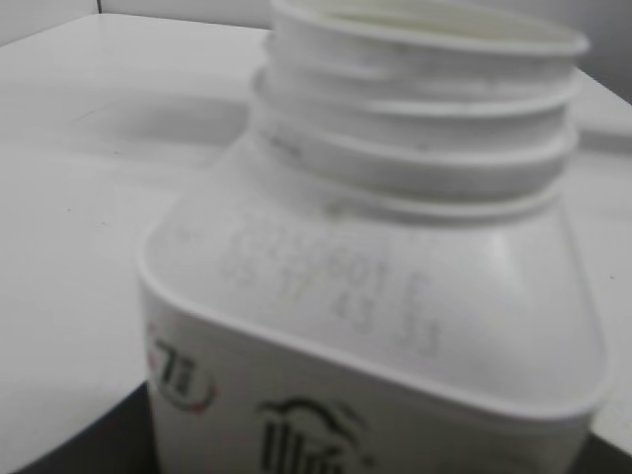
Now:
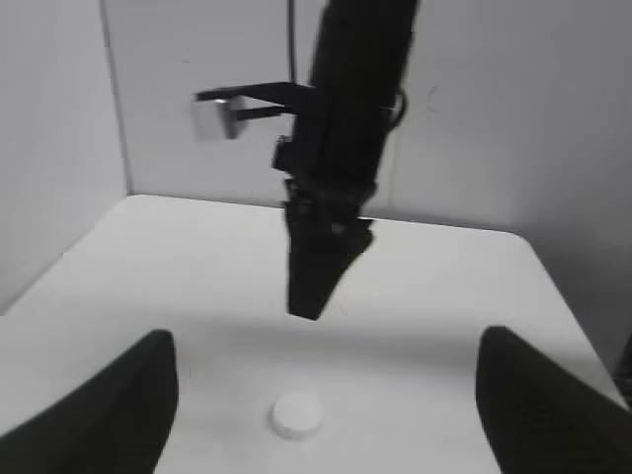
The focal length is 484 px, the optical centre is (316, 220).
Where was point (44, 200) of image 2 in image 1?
out of view
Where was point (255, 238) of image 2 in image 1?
[257, 43]
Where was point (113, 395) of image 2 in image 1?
on the gripper
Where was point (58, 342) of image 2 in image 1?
[3, 102]
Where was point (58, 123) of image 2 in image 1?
out of view
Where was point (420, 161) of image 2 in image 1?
out of view
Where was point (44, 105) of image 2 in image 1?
out of view
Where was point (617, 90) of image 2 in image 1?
out of view
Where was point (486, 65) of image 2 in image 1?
out of view
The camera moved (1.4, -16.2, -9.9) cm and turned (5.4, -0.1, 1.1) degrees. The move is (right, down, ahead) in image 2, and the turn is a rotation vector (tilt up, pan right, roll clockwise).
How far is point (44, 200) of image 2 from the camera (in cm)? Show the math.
Match in image 1: out of view, so can't triangulate
Depth ~ 54.5 cm
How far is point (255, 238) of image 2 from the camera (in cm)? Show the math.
Match in image 1: (257, 43)
Lens distortion: small
Corrected for the turn = (257, 43) rotated by (-5.4, 0.1, -1.1) degrees = (257, 94)
Disparity in y = 94 - 238 = -144 px
Pixels from centre = 94 - 220 = -126 px
Depth = (focal length * move down - pixels from centre * move ahead) / disparity = (484 * (-16.2) - (-126) * (-9.9)) / (-144) = (-7840.8 - 1247.4) / (-144) = -9088.2 / (-144) = 63.1 cm
